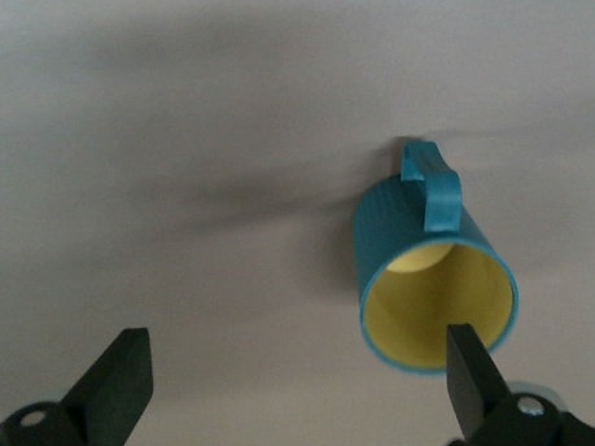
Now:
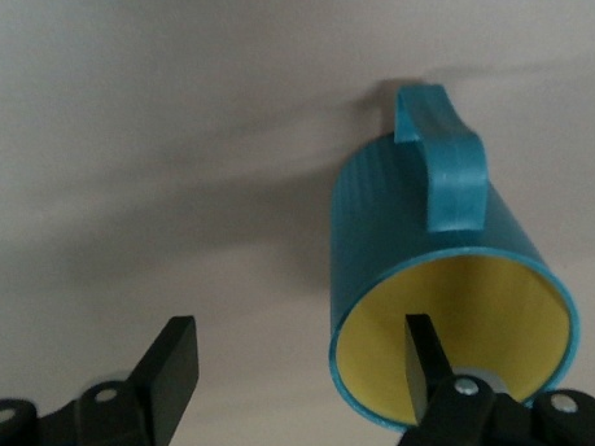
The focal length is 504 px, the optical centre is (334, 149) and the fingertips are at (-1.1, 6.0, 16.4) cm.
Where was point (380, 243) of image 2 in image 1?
[394, 239]
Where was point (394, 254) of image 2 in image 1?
[403, 244]
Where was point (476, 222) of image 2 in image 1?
[454, 226]
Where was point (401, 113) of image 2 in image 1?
[406, 160]
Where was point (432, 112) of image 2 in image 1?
[428, 158]
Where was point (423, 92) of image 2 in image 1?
[422, 146]
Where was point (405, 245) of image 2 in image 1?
[410, 238]
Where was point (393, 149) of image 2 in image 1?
[400, 185]
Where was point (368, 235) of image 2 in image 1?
[386, 236]
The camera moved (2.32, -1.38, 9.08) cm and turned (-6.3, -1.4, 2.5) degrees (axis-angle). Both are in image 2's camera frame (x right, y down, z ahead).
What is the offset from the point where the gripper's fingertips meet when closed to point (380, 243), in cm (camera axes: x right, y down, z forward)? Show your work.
Same point in image 1: (394, 239)
Lens distortion: small
Without the rotation = (394, 239) rotated by (6.3, 1.4, -2.5) degrees = (408, 180)
Shift in y = 180 - 243 = -63 px
Pixels from centre = 180 - 149 = 31 px
Depth = (focal length × move down - pixels from centre × move ahead) / shift = (504 × (-1.38) - 31 × 9.08) / (-63) = (-695.52 - 281.48) / (-63) = -977 / (-63) = 15.5 cm
Right of the camera = (x - centre x) × depth / focal length = (380 - 334) × 15.5 / 504 = 1.4 cm
Down from the camera = (y - centre y) × depth / focal length = (243 - 149) × 15.5 / 504 = 2.9 cm
From the fingertips = (right, down, depth) - fingertips = (1.4, 2.9, 15.5) - (-1.1, 6.0, 16.4) = (2.5, -3.1, -0.9) cm
If I closed now, would that point be between the fingertips? no
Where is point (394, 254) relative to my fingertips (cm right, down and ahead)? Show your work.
Same point in image 1: (403, 244)
Lens distortion: small
Without the rotation = (403, 244) rotated by (6.3, 1.4, -2.5) degrees = (417, 184)
Shift in y = 184 - 254 = -70 px
Pixels from centre = 184 - 149 = 35 px
Depth = (focal length × move down - pixels from centre × move ahead) / shift = (504 × (-1.38) - 35 × 9.08) / (-70) = (-695.52 - 317.8) / (-70) = -1013.32 / (-70) = 14.5 cm
Right of the camera = (x - centre x) × depth / focal length = (394 - 334) × 14.5 / 504 = 1.7 cm
Down from the camera = (y - centre y) × depth / focal length = (254 - 149) × 14.5 / 504 = 3.0 cm
From the fingertips = (right, down, depth) - fingertips = (1.7, 3.0, 14.5) - (-1.1, 6.0, 16.4) = (2.8, -3.0, -1.9) cm
If I closed now, would that point be between the fingertips? no
